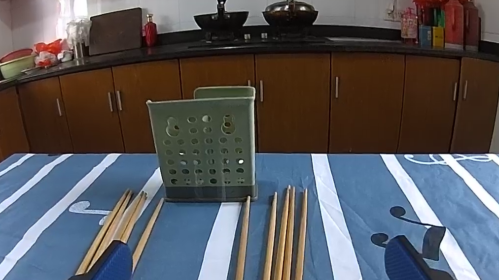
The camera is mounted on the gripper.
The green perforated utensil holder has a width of 5.0 inches.
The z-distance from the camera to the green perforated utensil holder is 14.7 inches.
